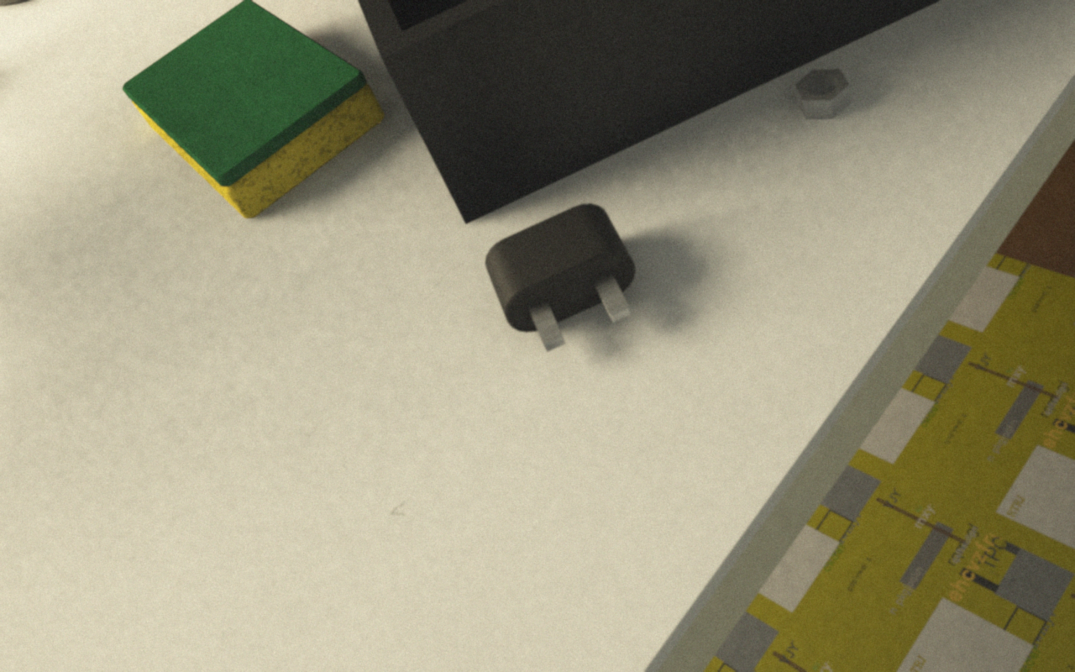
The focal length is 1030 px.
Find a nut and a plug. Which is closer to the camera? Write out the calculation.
Nut: pixel (826, 86), depth ≈ 35.9 cm
Plug: pixel (561, 271), depth ≈ 31.8 cm
Comparison: 31.8 < 35.9
Answer: plug
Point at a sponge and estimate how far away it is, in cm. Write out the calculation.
Position in the image: (254, 105)
Edge pixels: (181, 156), (324, 48)
Apparent size = √((324 - 181)² + (156 - 48)²) = 179 px
Real size ≈ 7.4 cm
Distance from the camera = focal length × real size / apparent size = 1030 × 7.4 / 179 = 42.6 cm
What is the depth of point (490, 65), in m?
0.34
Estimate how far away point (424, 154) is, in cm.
41.0
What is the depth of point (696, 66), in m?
0.36
